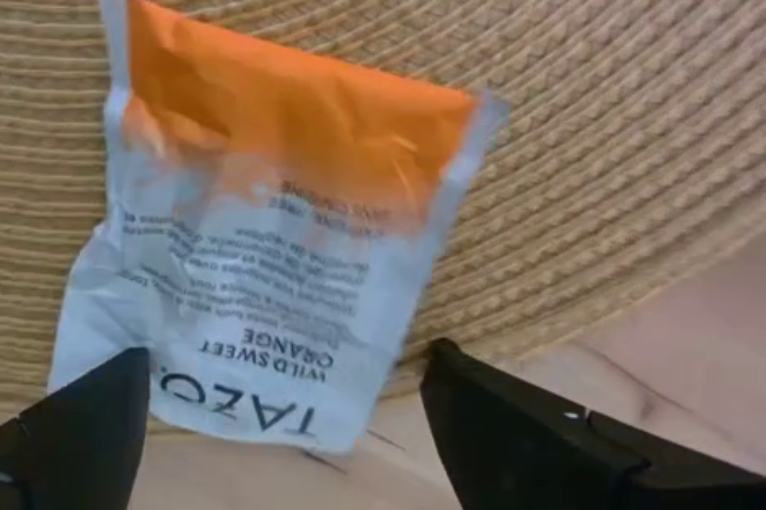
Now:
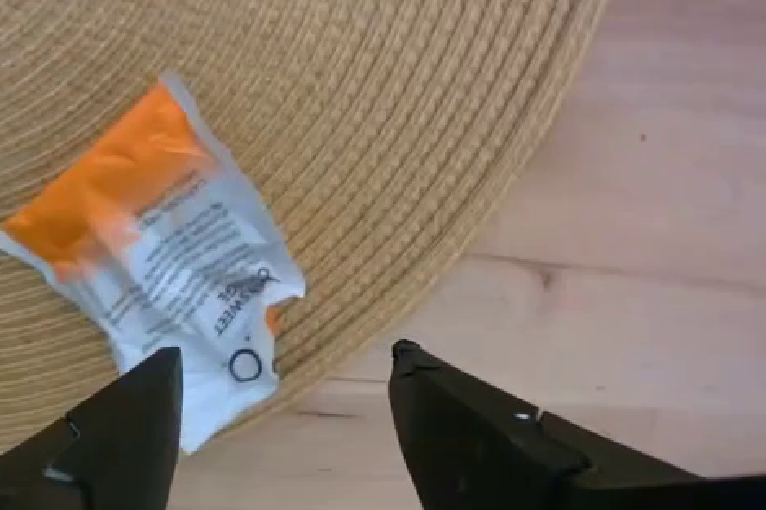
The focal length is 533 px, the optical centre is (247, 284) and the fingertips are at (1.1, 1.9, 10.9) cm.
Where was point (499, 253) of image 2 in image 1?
[612, 357]
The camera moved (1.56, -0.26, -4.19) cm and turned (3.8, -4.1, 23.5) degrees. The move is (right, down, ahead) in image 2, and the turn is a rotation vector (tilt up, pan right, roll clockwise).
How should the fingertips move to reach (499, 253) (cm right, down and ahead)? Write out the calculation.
Same point in image 1: (612, 357)
Lens distortion: small
With the camera's turn undone = (612, 357) rotated by (-3.8, 4.1, -23.5) degrees = (677, 228)
Shift in x = 677 − 499 = 178 px
Pixels from centre = 677 − 247 = 430 px
Depth = (focal length × move right − pixels from centre × move ahead) / shift = (533 × 1.56 − 430 × (-4.19)) / 178 = (831.48 − (-1801.7)) / 178 = 2633.18 / 178 = 14.8 cm
Right of the camera = (x − centre x) × depth / focal length = (499 − 247) × 14.8 / 533 = 7.0 cm
Down from the camera = (y − centre y) × depth / focal length = (253 − 284) × 14.8 / 533 = -0.9 cm
From the fingertips = (right, down, depth) − fingertips = (7.0, -0.9, 14.8) − (1.1, 1.9, 10.9) = (5.9, -2.8, 3.9) cm
Is that point where the fingertips would close? no
